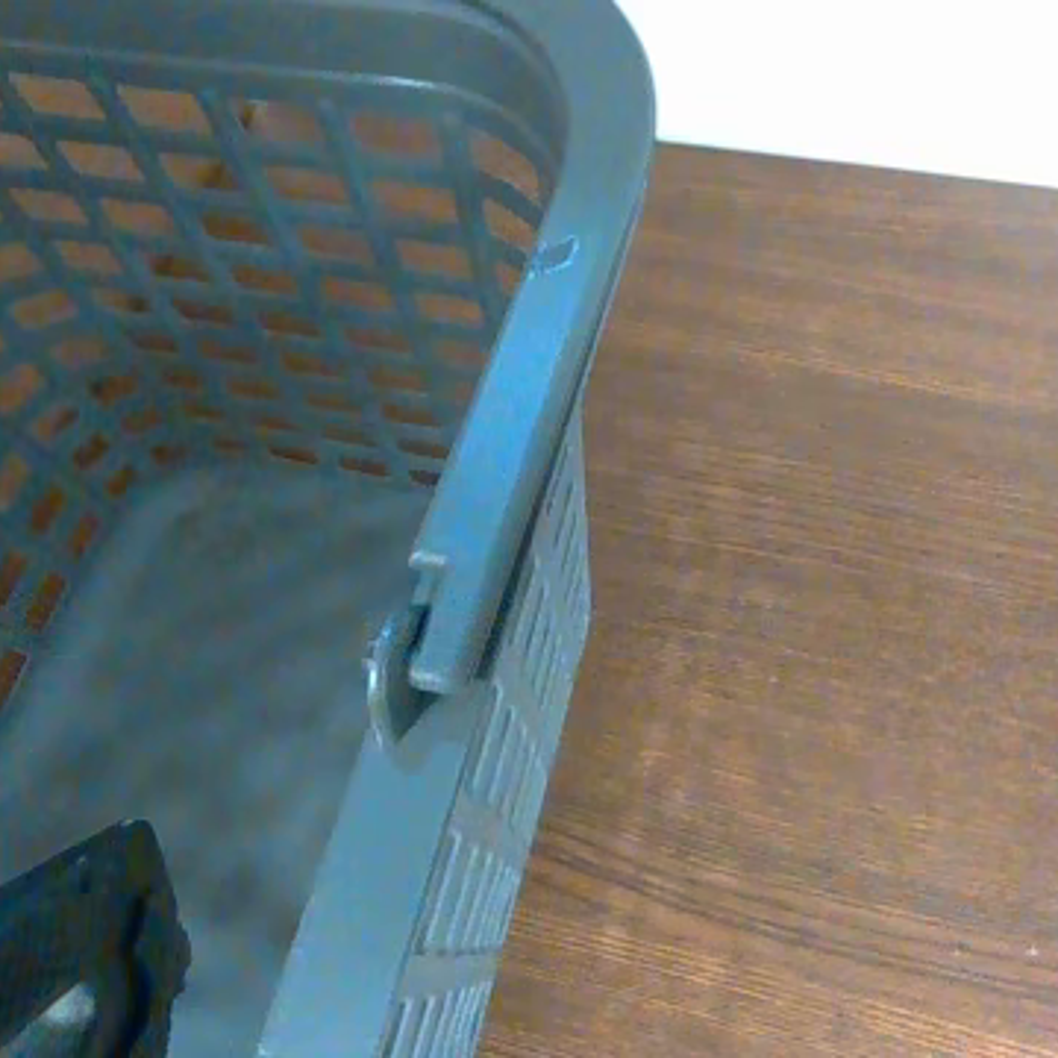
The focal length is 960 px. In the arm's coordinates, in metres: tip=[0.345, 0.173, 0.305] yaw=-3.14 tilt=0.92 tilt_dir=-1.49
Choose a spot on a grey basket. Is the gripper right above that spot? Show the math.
Grey basket: at (145, 239)
Spot straight below the gripper: (718, 973)
Offset right in the picture ~ -0.193 m
Offset up in the picture ~ 0.228 m
Picture right, in the arm's axes = (cos(yaw), sin(yaw)) = (cos(-3.14), sin(-3.14)) = (-1.000, -0.002)
Picture up, in the arm's axes = (-sin(yaw), cos(yaw)) = (0.002, -1.000)
Move = offset right * picture right + offset up * picture up = -0.193 * (-1.000, -0.002) + 0.228 * (0.002, -1.000) = (0.193, -0.228) m
Target = tip + move = (0.345, 0.173) + (0.193, -0.228) = (0.538, -0.055) m
Distance to move = sqrt(0.193**2 + (-0.228)**2) = 0.299 m
Lined up (within 0.02 m)? 0.299 >= 0.02, so no
